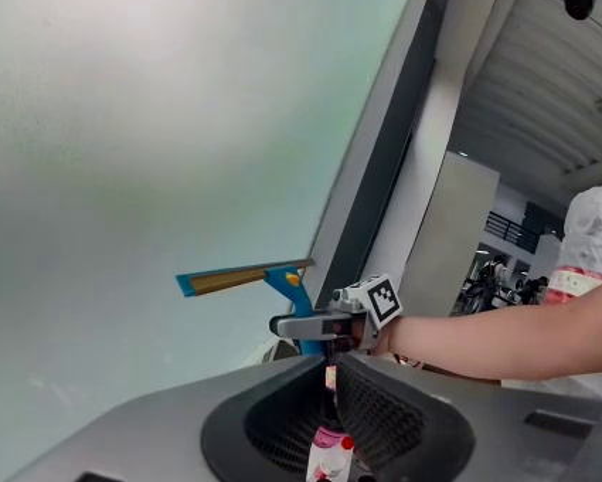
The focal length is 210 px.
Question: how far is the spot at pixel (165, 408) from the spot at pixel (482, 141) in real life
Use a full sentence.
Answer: A straight line from the spot at pixel (482, 141) to the spot at pixel (165, 408) would be 130.8 inches long.

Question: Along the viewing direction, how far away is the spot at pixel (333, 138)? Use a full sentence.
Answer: Seen from the camera, the spot at pixel (333, 138) lies at a depth of 14.0 inches.

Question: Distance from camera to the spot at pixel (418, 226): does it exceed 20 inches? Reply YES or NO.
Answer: YES

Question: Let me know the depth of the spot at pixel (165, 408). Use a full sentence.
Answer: The spot at pixel (165, 408) lies at roughly 2.0 inches from the camera.

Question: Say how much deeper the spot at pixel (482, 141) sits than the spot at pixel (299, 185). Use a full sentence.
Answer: Subtracting the depth of the spot at pixel (299, 185) from that of the spot at pixel (482, 141) gives 67.0 inches.

